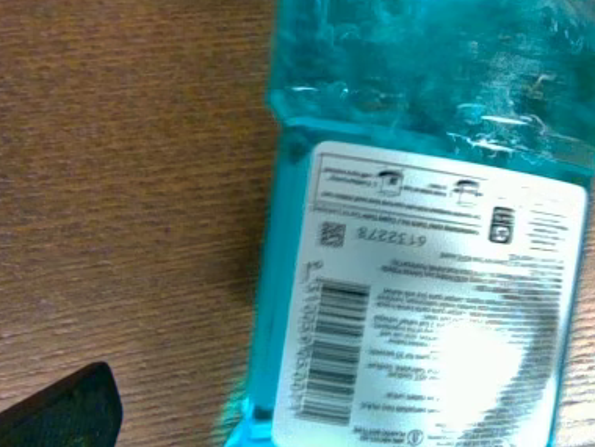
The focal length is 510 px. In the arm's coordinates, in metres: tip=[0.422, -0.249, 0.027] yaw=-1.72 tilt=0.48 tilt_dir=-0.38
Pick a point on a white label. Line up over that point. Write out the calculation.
White label: pixel (439, 250)
Going straight down, the gripper lands at: (367, 389)
Offset right in the picture: about 0.012 m
Offset up in the picture: about 0.026 m
Picture right, in the arm's axes = (cos(yaw), sin(yaw)) = (cos(-1.72), sin(-1.72)) = (-0.149, -0.989)
Picture up, in the arm's axes = (-sin(yaw), cos(yaw)) = (0.989, -0.149)
Move = offset right * picture right + offset up * picture up = 0.012 * (-0.149, -0.989) + 0.026 * (0.989, -0.149) = (0.024, -0.016) m
Target = tip + move = (0.422, -0.249) + (0.024, -0.016) = (0.446, -0.265) m
Distance to move = sqrt(0.024^2 + (-0.016)^2) = 0.029 m
Lined up before the move (within 0.02 m)? 0.029 >= 0.02, so no
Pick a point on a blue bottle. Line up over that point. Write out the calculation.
Blue bottle: pixel (456, 61)
Going straight down, the gripper lands at: (367, 389)
Offset right in the picture: about 0.016 m
Offset up in the picture: about 0.061 m
Picture right, in the arm's axes = (cos(yaw), sin(yaw)) = (cos(-1.72), sin(-1.72)) = (-0.149, -0.989)
Picture up, in the arm's axes = (-sin(yaw), cos(yaw)) = (0.989, -0.149)
Move = offset right * picture right + offset up * picture up = 0.016 * (-0.149, -0.989) + 0.061 * (0.989, -0.149) = (0.058, -0.025) m
Target = tip + move = (0.422, -0.249) + (0.058, -0.025) = (0.480, -0.274) m
Distance to move = sqrt(0.058^2 + (-0.025)^2) = 0.063 m
Lined up before the move (within 0.02 m)? 0.063 >= 0.02, so no
